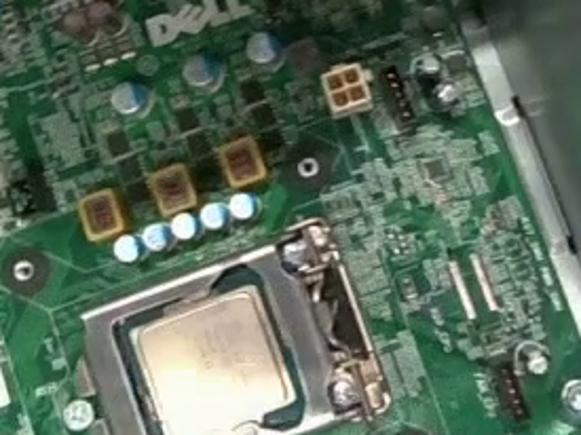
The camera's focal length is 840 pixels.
quick q: the spot at pixel <24, 343> under 50 cm from the cam?
[a] Yes
[b] No
[a] Yes
What depth does the camera see the motherboard socket at <322, 345> at?
[a] 9.6 cm
[b] 4.4 cm
[c] 20.7 cm
[d] 45.0 cm
[c] 20.7 cm
Guess how far the spot at pixel <421, 309> is from the lens.
[a] 8.3 cm
[b] 13.2 cm
[c] 21.0 cm
[d] 5.2 cm
[c] 21.0 cm
30 cm: is the spot at pixel <472, 153> farther than that from the camera?
[a] No
[b] Yes
[a] No
Estimate the camera's range to the spot at pixel <358, 262>.
[a] 14.6 cm
[b] 21.1 cm
[b] 21.1 cm
How much is the distance from the motherboard socket at <322, 345> to the spot at pixel <472, 153>?
[a] 11.2 cm
[b] 6.1 cm
[c] 3.3 cm
[d] 1.8 cm
[b] 6.1 cm
i need the depth for the spot at pixel <30, 191>
[a] 7.0 cm
[b] 4.0 cm
[c] 12.1 cm
[d] 21.1 cm
[d] 21.1 cm
